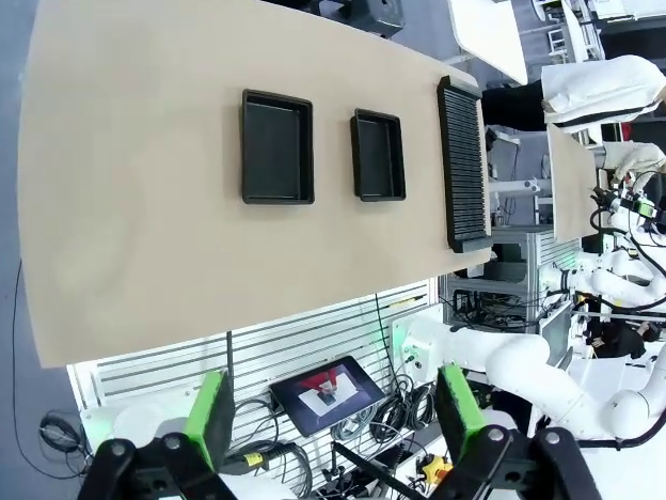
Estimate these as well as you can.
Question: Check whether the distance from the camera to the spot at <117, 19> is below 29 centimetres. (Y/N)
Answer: N

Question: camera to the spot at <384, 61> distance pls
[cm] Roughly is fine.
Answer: 88 centimetres

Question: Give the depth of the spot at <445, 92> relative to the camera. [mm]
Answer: 957 millimetres

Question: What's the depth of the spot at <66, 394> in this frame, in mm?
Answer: 1132 millimetres

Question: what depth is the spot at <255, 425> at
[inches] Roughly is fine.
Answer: 31 inches

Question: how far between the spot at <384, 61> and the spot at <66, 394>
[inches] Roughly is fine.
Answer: 60 inches

